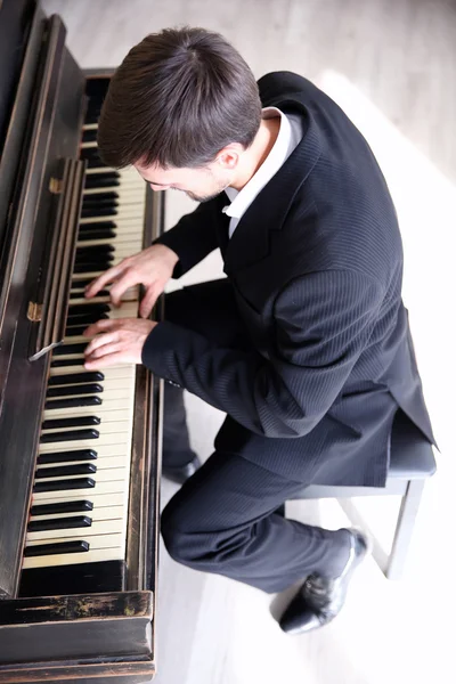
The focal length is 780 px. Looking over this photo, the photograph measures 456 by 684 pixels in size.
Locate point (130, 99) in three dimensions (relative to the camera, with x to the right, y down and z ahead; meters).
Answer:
(-0.15, -0.36, 1.17)

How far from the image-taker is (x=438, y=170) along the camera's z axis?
290cm

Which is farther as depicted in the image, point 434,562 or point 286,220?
point 434,562

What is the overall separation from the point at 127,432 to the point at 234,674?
79 centimetres

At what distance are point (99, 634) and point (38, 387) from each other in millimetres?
473

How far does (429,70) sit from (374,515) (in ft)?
6.70

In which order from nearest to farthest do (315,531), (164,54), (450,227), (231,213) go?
1. (164,54)
2. (231,213)
3. (315,531)
4. (450,227)

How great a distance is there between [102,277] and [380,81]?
2065 millimetres

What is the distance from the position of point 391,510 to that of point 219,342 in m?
0.72

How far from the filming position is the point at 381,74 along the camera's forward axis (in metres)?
3.28

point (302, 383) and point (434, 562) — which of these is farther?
point (434, 562)

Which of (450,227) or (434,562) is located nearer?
(434,562)

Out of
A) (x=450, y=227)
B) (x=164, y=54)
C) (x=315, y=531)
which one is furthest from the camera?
(x=450, y=227)

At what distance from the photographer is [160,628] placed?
1.95 m

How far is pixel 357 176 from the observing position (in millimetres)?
1311

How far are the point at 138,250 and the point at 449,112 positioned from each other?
1.85 metres

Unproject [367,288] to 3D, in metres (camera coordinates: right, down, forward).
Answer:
(0.22, -0.08, 1.22)

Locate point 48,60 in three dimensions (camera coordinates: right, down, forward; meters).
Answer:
(-0.40, -0.62, 1.73)

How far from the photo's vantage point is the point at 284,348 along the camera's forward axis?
1.34m

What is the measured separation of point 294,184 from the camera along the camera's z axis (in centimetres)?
129

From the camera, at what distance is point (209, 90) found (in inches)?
46.0

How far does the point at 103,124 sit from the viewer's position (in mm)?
1238

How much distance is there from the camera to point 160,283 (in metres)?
1.71
